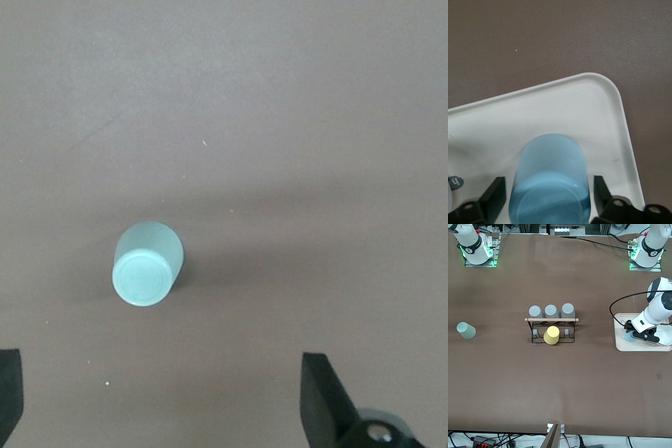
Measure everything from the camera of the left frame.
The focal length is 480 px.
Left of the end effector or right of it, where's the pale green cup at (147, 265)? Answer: Left.
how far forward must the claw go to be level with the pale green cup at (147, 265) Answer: 27.1 centimeters.
